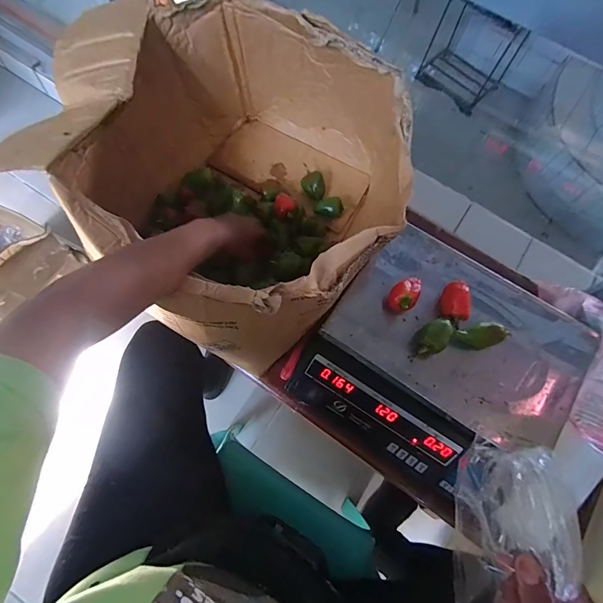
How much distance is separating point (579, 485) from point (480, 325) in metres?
0.300

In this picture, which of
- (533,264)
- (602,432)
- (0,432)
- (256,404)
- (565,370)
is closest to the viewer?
(0,432)

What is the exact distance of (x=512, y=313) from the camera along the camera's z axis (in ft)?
1.808

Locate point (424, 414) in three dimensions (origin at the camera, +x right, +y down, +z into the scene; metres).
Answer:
(0.163, 0.150, 0.496)

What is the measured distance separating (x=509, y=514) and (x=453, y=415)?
18.3cm

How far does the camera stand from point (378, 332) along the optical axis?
1.744ft

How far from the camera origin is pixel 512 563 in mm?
286

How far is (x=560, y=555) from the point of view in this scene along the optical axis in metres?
0.272

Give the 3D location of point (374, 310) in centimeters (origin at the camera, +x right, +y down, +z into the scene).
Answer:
(10.5, 1.4, 54.3)

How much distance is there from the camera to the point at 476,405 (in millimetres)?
494

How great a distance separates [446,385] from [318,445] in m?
0.557

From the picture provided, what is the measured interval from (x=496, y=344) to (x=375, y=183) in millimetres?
364

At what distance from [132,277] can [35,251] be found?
0.624 metres

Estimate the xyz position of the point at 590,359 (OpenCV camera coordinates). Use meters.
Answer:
(0.402, 0.081, 0.532)

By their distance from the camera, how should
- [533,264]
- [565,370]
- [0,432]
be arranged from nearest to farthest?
[0,432], [565,370], [533,264]

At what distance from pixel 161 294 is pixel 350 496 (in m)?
0.780

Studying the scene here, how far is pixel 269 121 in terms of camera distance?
77.0 cm

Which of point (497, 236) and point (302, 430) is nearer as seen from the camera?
point (302, 430)

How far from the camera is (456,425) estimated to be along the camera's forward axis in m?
0.479

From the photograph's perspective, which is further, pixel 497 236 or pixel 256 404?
pixel 497 236

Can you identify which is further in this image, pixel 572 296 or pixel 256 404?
pixel 256 404

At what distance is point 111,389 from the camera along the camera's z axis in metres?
0.530

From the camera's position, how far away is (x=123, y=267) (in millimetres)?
364
